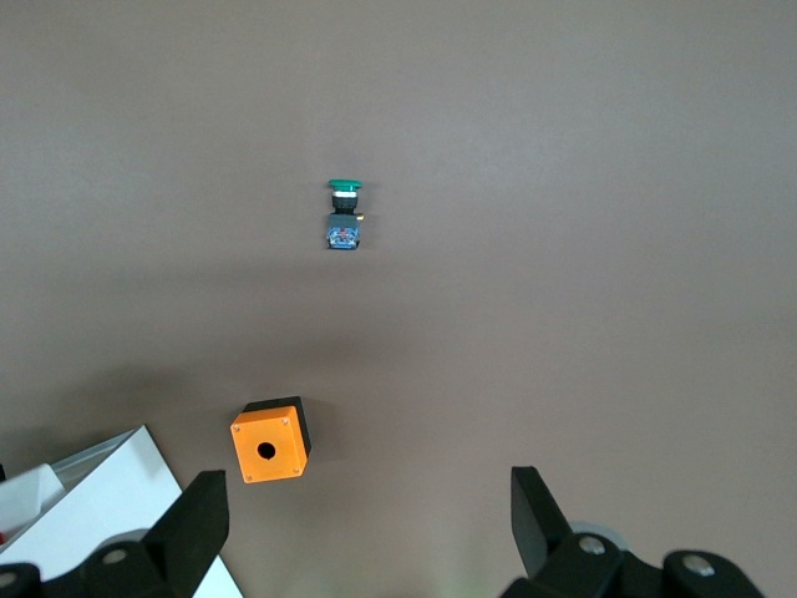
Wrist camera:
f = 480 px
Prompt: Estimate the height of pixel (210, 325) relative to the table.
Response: 0mm

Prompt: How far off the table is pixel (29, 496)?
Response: 186mm

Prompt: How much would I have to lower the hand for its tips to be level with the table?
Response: 433mm

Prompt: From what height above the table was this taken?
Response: 581mm

